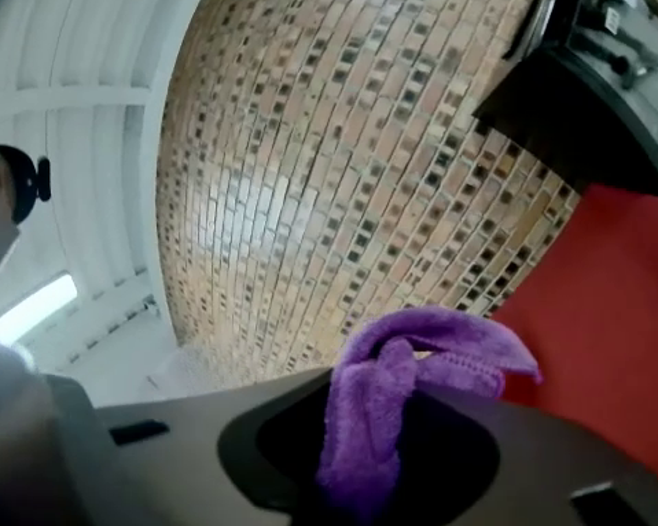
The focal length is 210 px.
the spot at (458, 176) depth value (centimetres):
55
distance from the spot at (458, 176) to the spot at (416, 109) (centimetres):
25
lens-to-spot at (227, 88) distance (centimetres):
70
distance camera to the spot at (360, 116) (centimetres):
58
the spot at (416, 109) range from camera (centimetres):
51
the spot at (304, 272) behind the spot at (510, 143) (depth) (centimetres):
48
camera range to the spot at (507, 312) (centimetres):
39
